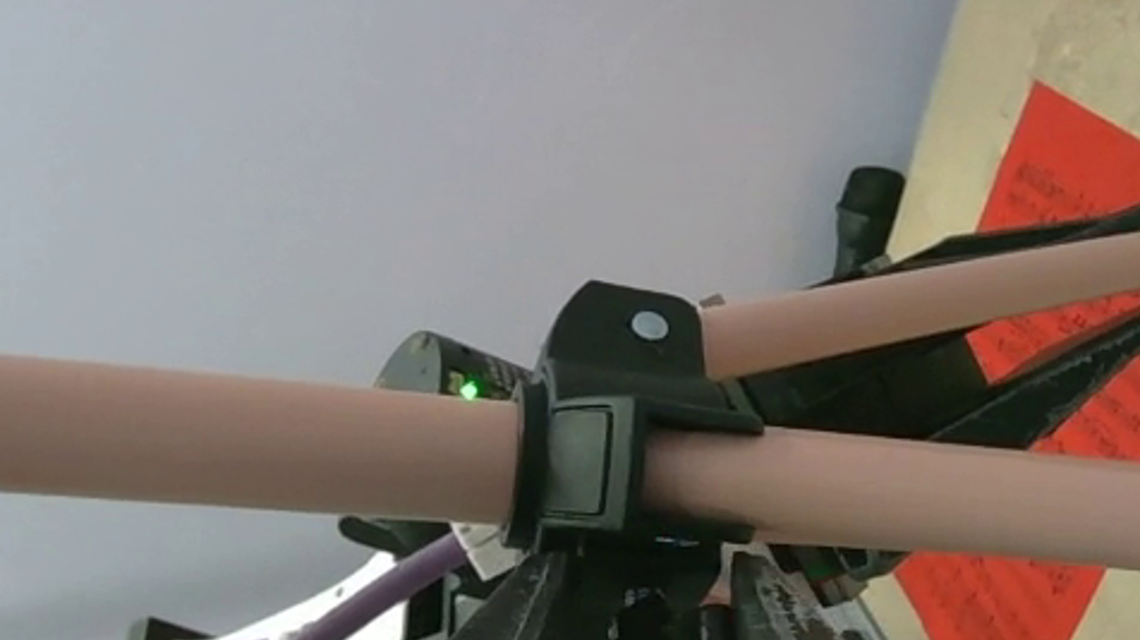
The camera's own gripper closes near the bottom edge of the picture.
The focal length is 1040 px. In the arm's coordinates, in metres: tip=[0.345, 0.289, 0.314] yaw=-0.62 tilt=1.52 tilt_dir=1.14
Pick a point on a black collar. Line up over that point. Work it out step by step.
Black collar: at (597, 432)
Spot straight below the gripper: right of the image
Offset right in the image: about 0.018 m (as if seen from straight overhead; perspective puts the point's pixel left of the landing spot)
Offset up in the image: about 0.019 m
Image right, in the arm's axes = (cos(yaw), sin(yaw)) = (cos(-0.62), sin(-0.62)) = (0.814, -0.581)
Image up, in the arm's axes = (-sin(yaw), cos(yaw)) = (0.581, 0.814)
Move = offset right * image right + offset up * image up = 0.018 * (0.814, -0.581) + 0.019 * (0.581, 0.814) = (0.026, 0.005) m
Target = tip + move = (0.345, 0.289) + (0.026, 0.005) = (0.371, 0.294) m
Distance to move = sqrt(0.026^2 + 0.005^2) = 0.026 m
Already lined up (within 0.02 m)? 0.026 >= 0.02, so no
